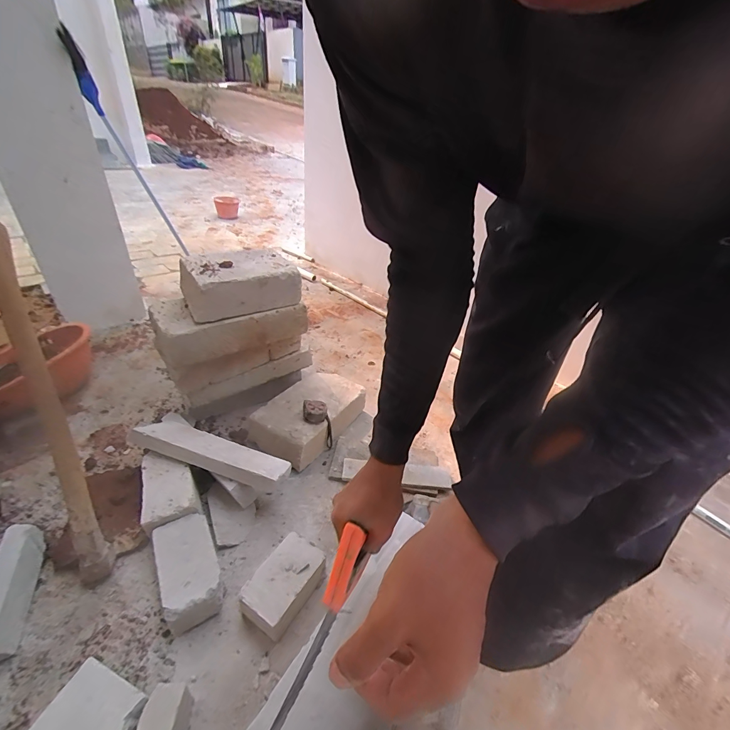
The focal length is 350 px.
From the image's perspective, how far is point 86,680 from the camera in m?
0.550

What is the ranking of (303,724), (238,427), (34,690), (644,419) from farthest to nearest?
1. (238,427)
2. (34,690)
3. (303,724)
4. (644,419)

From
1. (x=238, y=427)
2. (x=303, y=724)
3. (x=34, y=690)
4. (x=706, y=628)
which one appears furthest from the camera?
(x=238, y=427)

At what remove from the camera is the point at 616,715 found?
2.019 feet

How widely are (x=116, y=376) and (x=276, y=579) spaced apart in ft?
3.180

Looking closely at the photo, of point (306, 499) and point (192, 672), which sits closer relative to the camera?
point (192, 672)

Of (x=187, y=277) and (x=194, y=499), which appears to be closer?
(x=194, y=499)

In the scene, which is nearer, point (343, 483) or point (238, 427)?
point (343, 483)

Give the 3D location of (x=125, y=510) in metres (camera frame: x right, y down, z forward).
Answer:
(-0.592, 0.361, 0.872)

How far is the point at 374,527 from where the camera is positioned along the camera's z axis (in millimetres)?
394

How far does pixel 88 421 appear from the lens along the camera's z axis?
1091mm

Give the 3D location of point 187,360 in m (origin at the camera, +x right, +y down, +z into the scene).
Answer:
(-0.450, -0.010, 0.893)

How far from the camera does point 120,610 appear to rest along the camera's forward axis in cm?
69.6

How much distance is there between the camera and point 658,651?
0.701 metres

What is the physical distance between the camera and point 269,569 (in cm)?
70.6

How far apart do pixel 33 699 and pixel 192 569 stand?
11.16 inches

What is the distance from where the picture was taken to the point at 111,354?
1309mm

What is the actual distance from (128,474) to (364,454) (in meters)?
0.636

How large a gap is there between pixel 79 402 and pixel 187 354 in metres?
0.582

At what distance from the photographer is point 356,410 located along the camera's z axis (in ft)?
3.956

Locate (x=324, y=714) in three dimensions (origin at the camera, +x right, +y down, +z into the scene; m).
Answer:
(-0.052, 0.445, 0.450)

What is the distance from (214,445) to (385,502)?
1.985ft

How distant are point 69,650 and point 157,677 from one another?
0.578ft
